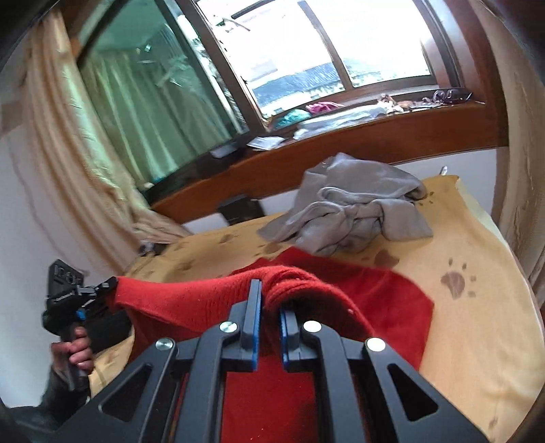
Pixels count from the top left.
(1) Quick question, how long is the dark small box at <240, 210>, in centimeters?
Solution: 12.2 centimeters
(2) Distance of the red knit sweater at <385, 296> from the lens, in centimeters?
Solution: 22.7 centimeters
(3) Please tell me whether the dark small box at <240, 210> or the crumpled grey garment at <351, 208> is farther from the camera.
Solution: the dark small box
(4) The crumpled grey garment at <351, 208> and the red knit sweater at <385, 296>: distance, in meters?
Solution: 0.147 meters
